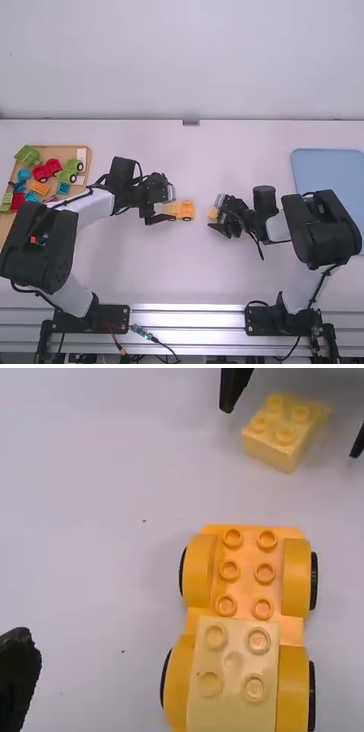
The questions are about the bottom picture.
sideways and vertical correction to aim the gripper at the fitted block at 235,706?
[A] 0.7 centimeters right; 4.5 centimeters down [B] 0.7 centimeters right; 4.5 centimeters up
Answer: [A] 0.7 centimeters right; 4.5 centimeters down
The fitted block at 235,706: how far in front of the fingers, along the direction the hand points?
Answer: 1.7 centimeters.
